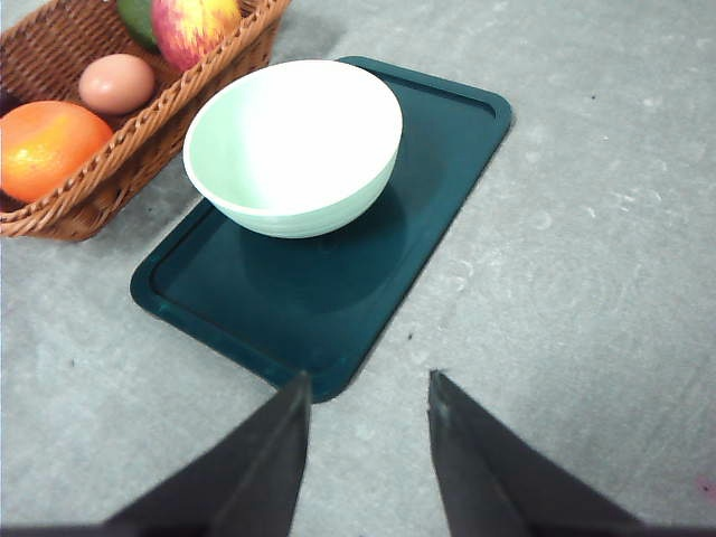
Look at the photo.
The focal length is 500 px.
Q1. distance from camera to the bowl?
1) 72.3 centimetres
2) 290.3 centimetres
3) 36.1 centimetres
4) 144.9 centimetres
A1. 3)

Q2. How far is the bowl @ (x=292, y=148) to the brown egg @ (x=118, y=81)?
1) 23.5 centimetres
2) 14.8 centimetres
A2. 2)

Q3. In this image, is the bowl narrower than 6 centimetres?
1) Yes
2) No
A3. 2)

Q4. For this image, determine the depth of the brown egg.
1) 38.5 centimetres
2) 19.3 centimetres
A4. 1)

